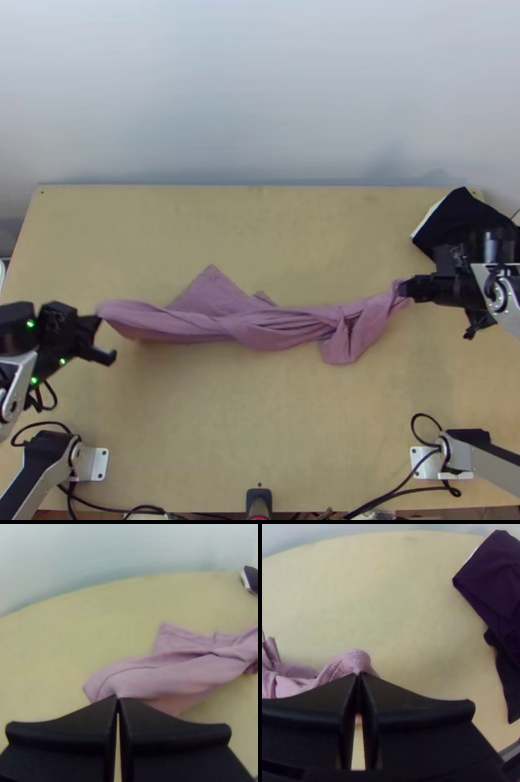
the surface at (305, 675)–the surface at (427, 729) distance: 256 mm.
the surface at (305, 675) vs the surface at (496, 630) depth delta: 38 mm.
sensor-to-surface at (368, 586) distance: 297 mm.
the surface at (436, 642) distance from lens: 253 mm.
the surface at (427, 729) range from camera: 44 mm.
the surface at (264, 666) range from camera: 271 mm.
